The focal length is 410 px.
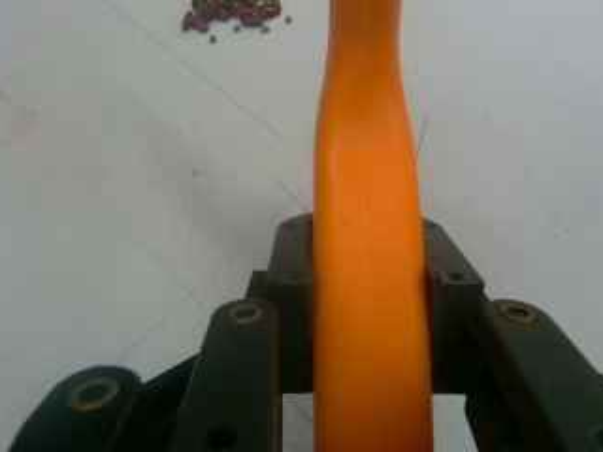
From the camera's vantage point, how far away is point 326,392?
0.074 metres

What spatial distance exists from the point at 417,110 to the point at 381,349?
18.8 cm

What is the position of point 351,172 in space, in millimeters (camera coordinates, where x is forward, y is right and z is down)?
(87, 11, -11)

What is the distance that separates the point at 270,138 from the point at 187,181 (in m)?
0.051

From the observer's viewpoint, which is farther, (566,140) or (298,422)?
(566,140)

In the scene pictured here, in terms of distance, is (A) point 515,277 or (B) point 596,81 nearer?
(A) point 515,277

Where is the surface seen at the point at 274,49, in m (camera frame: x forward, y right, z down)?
(0.257, -0.017, -0.110)

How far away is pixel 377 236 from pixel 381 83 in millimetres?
35

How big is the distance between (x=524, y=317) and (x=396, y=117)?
48 millimetres

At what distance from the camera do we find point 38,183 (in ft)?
0.753

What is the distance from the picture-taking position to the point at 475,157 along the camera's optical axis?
0.217 metres

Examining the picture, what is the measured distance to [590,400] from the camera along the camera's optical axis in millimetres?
50

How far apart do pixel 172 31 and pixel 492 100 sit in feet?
0.675

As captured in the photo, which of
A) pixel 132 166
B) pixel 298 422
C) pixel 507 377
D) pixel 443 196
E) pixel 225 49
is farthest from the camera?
pixel 225 49

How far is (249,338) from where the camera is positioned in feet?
0.215

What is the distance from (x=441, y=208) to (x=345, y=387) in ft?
0.502

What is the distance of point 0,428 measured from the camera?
182 mm

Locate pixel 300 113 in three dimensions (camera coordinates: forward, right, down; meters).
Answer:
(0.236, 0.000, -0.065)

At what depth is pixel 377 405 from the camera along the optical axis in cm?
7.2

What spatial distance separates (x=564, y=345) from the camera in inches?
2.38

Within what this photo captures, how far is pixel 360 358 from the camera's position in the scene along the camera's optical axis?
7.4cm

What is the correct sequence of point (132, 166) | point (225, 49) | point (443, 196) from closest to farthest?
point (443, 196) < point (132, 166) < point (225, 49)
